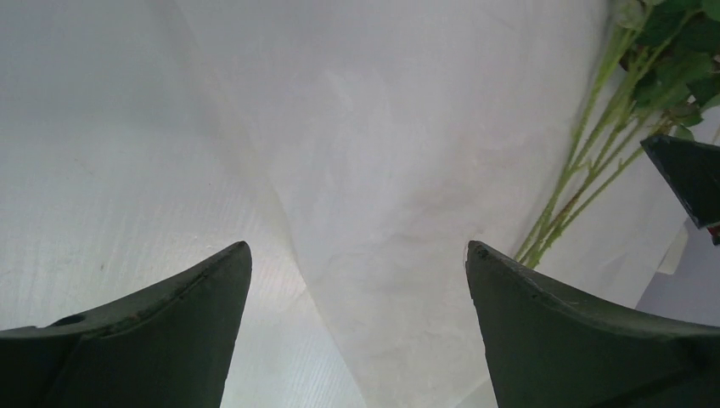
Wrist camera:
Q1. the depth at the paper at (391,169)?
Options: 25 cm | 44 cm
A1. 25 cm

Q2. Which is at a greater distance from the camera, the tabletop at (102,195) or pixel (607,133)?
Options: pixel (607,133) | the tabletop at (102,195)
A2. pixel (607,133)

Q3. Need depth of pixel (472,151) from the camera.
Options: 58 cm | 20 cm | 41 cm | 29 cm
A3. 29 cm

